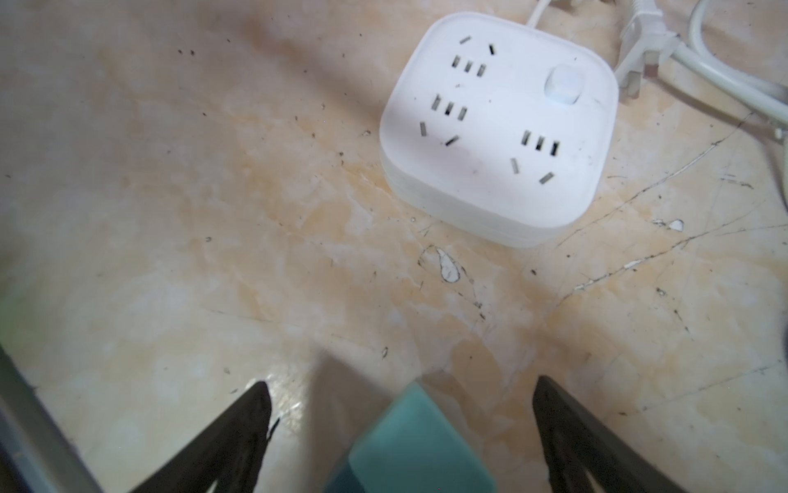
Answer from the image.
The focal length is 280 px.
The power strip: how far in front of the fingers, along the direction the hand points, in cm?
7.3 cm
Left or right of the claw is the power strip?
right
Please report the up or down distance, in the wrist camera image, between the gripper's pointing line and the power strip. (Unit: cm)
up by 7.9 cm
